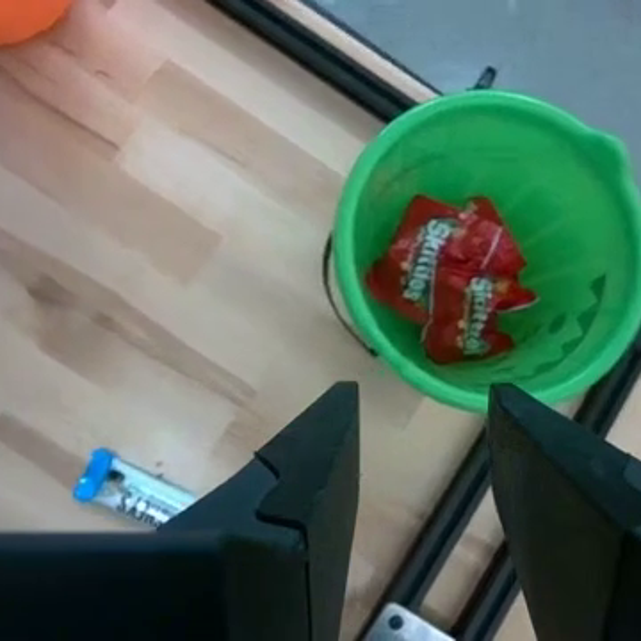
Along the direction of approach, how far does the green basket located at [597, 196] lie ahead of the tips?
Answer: 9.1 in.
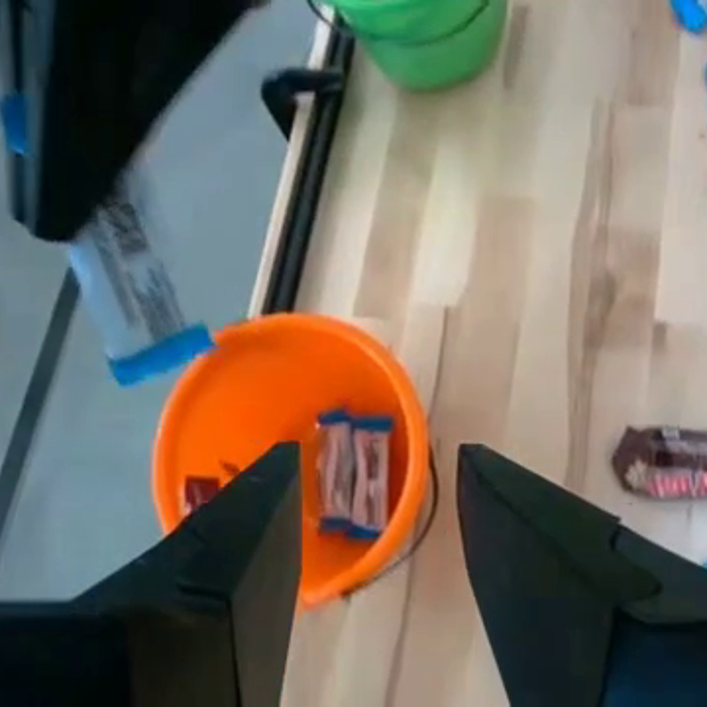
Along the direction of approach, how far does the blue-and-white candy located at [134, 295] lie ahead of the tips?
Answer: 3.3 in.
